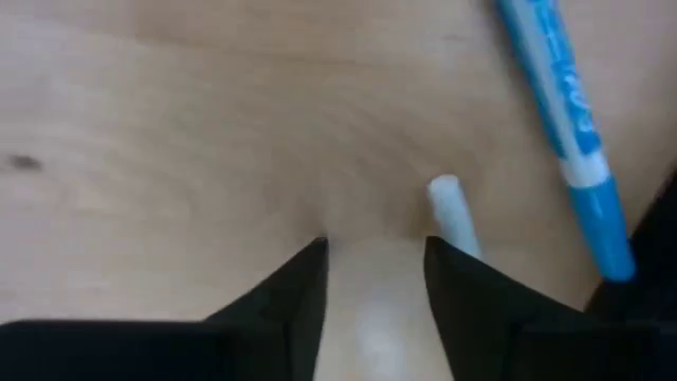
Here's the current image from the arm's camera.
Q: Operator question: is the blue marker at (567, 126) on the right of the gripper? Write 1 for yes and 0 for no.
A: 1
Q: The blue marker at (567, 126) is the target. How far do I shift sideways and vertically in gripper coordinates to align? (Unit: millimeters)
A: right by 59 mm and up by 38 mm
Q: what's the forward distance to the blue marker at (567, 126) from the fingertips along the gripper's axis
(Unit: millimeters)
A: 9 mm
